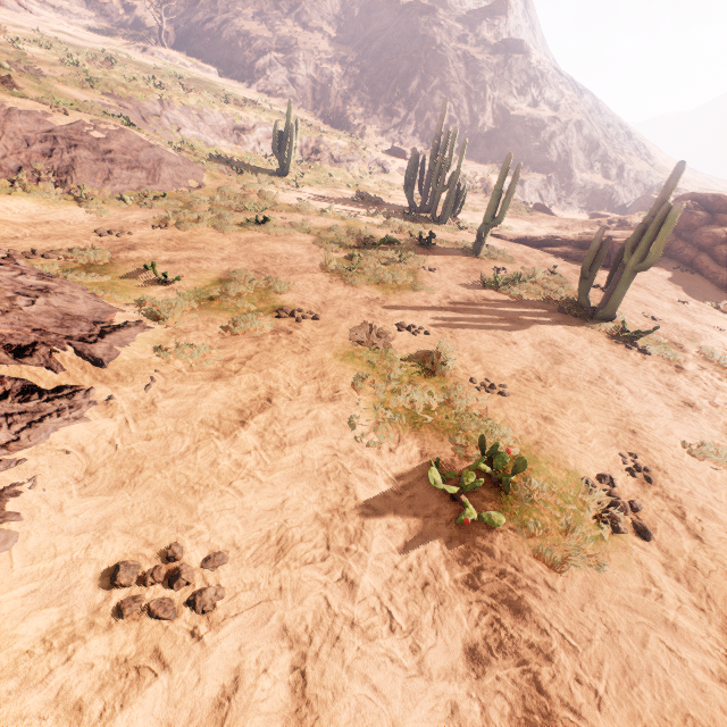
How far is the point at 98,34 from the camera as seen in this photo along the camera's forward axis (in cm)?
4562

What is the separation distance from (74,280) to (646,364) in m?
11.6

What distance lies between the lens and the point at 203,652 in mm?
2445

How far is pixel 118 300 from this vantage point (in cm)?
612

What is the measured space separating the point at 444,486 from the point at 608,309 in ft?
27.8

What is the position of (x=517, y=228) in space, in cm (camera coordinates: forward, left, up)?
(2231, -945, 826)

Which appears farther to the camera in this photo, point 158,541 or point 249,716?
point 158,541

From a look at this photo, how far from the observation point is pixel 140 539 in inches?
117

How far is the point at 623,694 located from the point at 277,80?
59.8 metres

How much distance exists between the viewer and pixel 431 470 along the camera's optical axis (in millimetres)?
3605

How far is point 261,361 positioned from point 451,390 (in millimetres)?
2925

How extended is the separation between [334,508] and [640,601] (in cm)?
288

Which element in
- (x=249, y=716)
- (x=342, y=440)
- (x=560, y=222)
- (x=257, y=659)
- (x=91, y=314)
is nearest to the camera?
(x=249, y=716)

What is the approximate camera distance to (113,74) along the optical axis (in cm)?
2438

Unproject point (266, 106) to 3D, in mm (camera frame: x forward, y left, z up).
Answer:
(38844, 10379, 27494)

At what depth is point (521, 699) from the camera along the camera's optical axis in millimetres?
2512

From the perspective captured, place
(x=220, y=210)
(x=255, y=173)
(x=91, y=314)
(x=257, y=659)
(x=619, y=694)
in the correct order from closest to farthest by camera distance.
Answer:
1. (x=257, y=659)
2. (x=619, y=694)
3. (x=91, y=314)
4. (x=220, y=210)
5. (x=255, y=173)

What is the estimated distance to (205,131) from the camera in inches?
979

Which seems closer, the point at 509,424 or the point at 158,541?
the point at 158,541

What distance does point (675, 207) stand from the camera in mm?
7961

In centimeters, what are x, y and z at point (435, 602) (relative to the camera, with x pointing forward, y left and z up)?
(296, -59, -195)

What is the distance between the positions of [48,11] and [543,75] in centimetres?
6477

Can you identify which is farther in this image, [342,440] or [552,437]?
[552,437]
